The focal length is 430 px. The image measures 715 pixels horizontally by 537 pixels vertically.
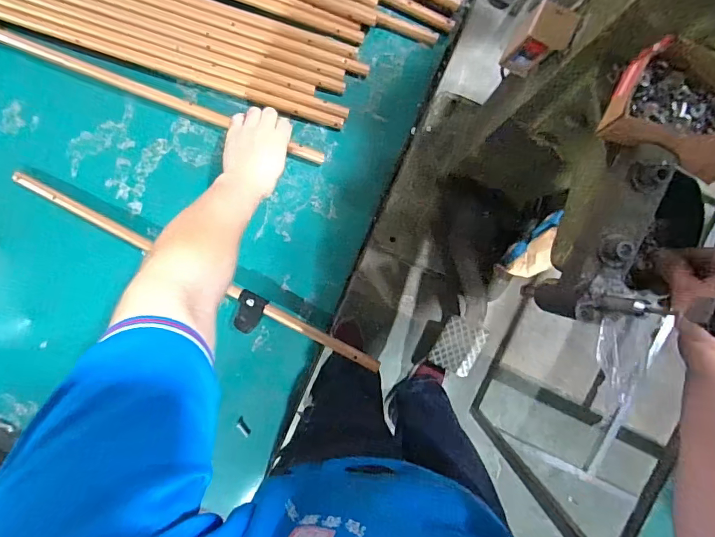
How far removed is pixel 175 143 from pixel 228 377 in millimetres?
360

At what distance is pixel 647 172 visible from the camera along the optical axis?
42.7 cm

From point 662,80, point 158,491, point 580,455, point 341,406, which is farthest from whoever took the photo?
point 580,455

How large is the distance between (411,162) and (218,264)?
977mm

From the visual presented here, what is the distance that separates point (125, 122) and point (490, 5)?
133.1cm

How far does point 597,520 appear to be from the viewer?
1.420 metres

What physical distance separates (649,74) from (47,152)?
2.587ft

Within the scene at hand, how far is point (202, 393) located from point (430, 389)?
1089 mm

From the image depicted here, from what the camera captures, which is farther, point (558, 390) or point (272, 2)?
point (558, 390)

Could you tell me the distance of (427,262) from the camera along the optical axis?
4.393 feet

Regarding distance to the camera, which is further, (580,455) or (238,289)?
(580,455)

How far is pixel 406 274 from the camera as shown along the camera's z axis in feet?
4.591

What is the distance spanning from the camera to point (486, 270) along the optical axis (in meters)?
1.281

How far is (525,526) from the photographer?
148.0cm

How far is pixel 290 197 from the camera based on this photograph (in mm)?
635

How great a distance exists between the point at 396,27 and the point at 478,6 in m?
1.076

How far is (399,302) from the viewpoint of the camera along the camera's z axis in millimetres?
1430

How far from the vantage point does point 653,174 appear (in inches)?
16.73

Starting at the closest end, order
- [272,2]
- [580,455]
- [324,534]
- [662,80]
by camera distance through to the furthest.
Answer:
[324,534] → [662,80] → [272,2] → [580,455]

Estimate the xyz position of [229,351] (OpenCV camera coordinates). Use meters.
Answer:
(-0.189, 0.121, 0.622)

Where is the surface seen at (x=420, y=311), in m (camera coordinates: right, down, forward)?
(0.210, 0.145, 1.431)

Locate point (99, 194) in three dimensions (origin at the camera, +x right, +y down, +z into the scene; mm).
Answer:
(-390, -111, 634)

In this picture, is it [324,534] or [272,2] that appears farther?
[272,2]
